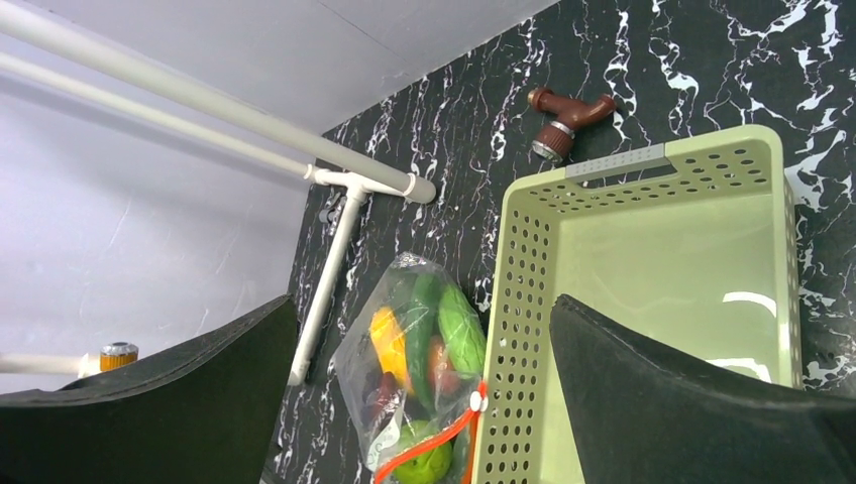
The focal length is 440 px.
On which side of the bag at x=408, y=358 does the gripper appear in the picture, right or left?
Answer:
Right
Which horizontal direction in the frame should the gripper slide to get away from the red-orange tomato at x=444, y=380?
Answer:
Left
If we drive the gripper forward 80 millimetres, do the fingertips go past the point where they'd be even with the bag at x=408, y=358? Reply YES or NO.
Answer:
NO
